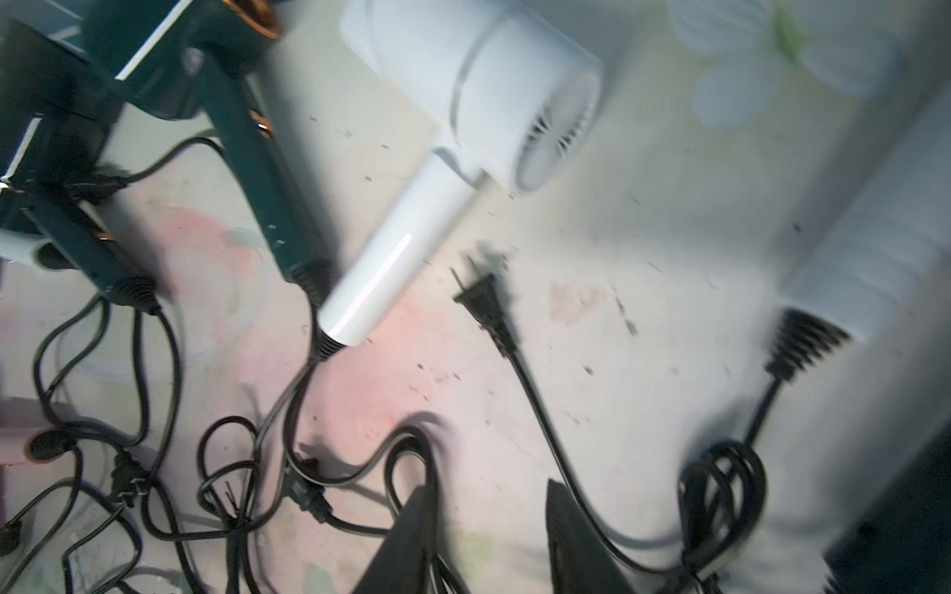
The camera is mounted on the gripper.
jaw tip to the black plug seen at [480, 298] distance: 11.7 cm
